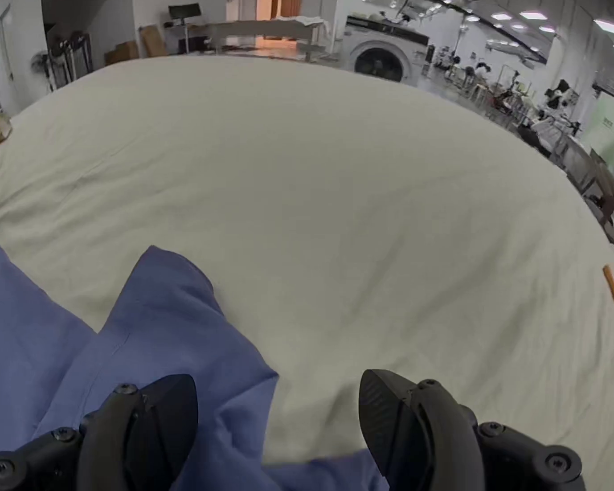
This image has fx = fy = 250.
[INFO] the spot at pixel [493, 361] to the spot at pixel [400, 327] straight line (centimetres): 7.7
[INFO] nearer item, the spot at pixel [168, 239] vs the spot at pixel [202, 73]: spot at pixel [168, 239]
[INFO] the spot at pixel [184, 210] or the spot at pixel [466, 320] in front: spot at pixel [466, 320]
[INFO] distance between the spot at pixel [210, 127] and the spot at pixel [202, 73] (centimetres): 37.6
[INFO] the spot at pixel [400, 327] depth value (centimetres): 14.1
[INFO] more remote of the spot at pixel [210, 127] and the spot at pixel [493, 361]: spot at pixel [210, 127]
